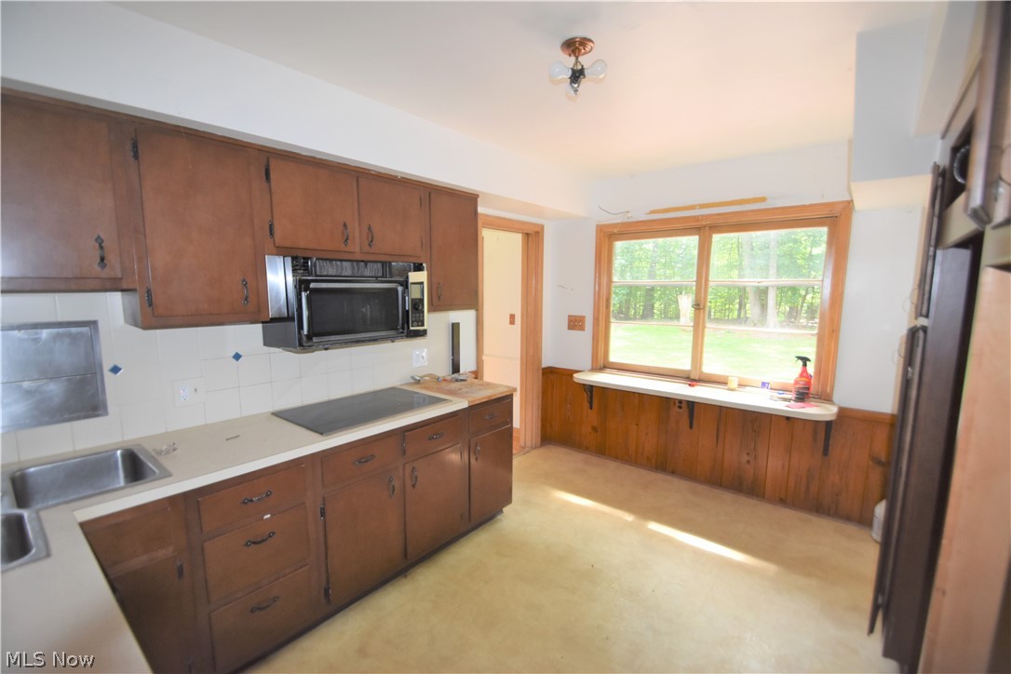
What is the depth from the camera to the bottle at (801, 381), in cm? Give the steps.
Opposite edges: (805, 356), (800, 402)
Real span parallel to the image plane ≈ 30.1 cm
Span in the image = √((805 − 800)² + (402 − 356)²) = 46 px
Focal length ≈ 420 px
Distance = focal length × real span ÷ span in the image = 420 × 30.1 ÷ 46 = 274.8 cm
